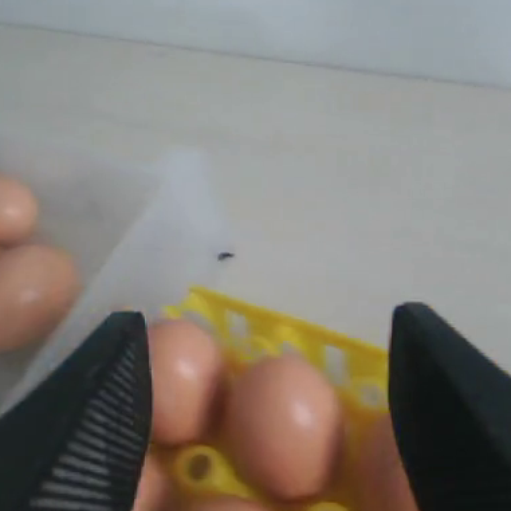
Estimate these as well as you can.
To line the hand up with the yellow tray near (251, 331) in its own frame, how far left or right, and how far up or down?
left 3 mm and down 93 mm
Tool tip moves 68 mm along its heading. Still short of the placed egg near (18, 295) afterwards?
yep
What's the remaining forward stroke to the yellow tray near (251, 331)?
147 mm
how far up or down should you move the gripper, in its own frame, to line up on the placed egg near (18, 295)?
down 83 mm
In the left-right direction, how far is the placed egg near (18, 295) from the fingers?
left 109 mm
